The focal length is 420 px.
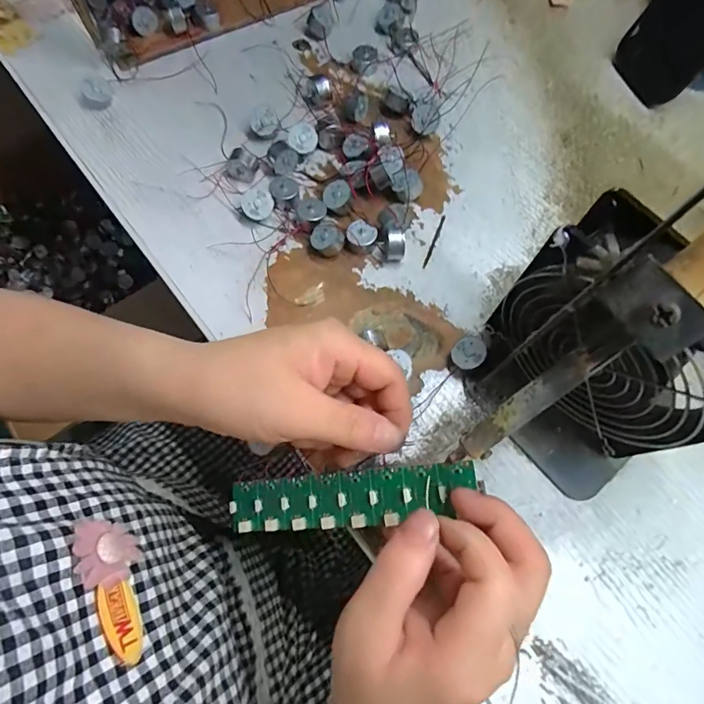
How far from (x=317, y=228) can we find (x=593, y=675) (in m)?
0.329

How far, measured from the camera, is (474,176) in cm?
35.8

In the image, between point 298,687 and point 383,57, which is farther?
point 383,57

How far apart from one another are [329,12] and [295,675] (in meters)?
0.608

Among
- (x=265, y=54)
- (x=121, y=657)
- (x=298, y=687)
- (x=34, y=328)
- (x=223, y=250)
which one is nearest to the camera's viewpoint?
(x=121, y=657)

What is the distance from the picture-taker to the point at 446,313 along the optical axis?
0.311m

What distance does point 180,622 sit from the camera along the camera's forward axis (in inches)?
9.16

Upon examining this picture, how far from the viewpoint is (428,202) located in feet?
1.131

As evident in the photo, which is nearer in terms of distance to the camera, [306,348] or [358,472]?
[306,348]

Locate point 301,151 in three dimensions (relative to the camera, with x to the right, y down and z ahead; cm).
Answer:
(-4.2, -16.7, 35.0)

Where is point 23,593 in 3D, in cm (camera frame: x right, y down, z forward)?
(-13.7, 10.1, 17.7)

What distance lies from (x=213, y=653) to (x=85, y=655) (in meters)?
0.064

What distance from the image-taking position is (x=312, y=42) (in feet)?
1.332

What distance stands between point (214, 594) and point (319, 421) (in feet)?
0.481

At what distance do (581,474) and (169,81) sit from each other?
1.540ft

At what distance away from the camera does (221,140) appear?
0.364 m

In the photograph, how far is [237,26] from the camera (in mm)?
412

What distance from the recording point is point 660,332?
0.473 ft

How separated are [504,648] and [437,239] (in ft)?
0.871

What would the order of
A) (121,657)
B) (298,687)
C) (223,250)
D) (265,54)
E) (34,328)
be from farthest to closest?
(265,54), (298,687), (223,250), (34,328), (121,657)

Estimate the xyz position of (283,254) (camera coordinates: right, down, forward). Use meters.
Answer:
(-0.053, -0.075, 0.327)

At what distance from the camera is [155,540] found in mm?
250

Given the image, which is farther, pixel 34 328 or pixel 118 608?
pixel 34 328
